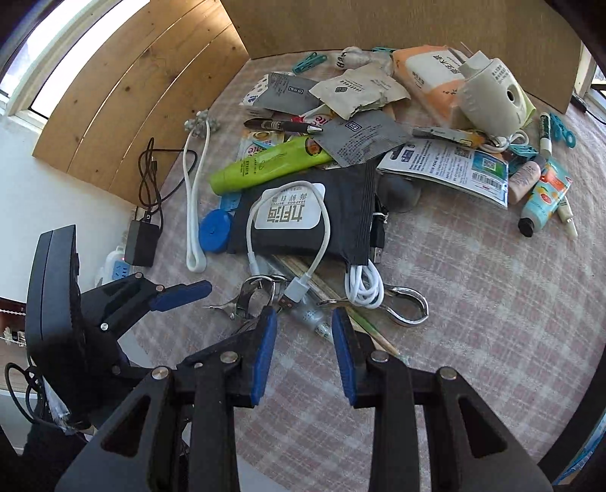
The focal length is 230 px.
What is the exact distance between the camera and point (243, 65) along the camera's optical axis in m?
0.34

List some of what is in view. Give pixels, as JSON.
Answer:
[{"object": "coiled white cable", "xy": [364, 286]}]

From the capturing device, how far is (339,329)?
0.10m

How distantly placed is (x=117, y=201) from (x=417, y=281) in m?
0.47

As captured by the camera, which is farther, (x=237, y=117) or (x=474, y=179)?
(x=237, y=117)

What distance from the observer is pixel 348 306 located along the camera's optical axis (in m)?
0.17

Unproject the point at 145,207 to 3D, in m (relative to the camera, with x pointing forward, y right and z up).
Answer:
(0.320, -0.264, 0.074)

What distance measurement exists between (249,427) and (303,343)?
11.6 centimetres

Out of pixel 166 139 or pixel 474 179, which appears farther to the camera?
pixel 166 139

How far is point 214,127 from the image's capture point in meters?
0.29

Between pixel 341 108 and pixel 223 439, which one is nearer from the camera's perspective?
pixel 223 439

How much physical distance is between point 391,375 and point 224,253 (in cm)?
21.0

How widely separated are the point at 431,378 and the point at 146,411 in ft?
0.33

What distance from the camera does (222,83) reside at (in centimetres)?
33.1

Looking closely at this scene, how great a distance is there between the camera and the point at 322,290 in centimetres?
18.6

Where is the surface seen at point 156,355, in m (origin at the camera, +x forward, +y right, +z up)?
(0.257, -0.207, -0.145)

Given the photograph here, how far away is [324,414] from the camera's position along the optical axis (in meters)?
0.16

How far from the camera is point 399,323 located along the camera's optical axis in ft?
0.52
